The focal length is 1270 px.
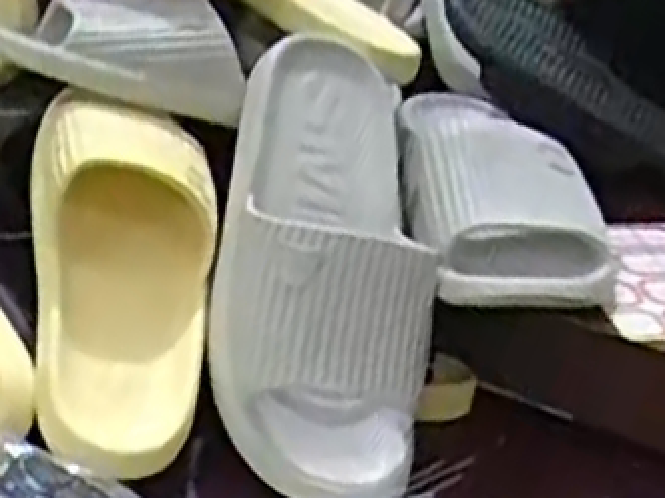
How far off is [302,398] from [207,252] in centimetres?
9.9

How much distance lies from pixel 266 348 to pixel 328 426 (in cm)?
5.4

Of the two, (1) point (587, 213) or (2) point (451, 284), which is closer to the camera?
(2) point (451, 284)

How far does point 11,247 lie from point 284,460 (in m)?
0.199

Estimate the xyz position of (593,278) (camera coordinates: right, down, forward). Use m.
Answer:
(0.149, 0.017, 0.724)

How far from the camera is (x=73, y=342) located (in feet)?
2.153

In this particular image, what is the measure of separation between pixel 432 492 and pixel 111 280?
203mm

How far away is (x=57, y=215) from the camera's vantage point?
0.660 m

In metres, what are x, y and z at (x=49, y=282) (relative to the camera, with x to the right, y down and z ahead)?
(-0.149, 0.017, 0.665)

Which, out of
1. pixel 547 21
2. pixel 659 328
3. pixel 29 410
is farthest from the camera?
pixel 547 21

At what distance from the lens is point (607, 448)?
2.457ft

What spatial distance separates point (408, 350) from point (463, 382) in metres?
0.066

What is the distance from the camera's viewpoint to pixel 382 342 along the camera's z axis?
678mm

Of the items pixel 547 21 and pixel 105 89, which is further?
pixel 547 21

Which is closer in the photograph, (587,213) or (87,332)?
(87,332)

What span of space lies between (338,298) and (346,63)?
0.162 metres

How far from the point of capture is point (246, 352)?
25.73 inches

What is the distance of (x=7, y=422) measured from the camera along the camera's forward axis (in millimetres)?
645

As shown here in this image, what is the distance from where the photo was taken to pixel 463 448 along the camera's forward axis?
781mm

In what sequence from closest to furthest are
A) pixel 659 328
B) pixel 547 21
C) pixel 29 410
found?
1. pixel 29 410
2. pixel 659 328
3. pixel 547 21

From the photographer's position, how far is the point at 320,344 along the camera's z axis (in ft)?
2.151

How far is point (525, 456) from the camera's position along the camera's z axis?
778 mm

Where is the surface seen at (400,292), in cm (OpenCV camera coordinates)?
(3.7, 2.3, 67.9)
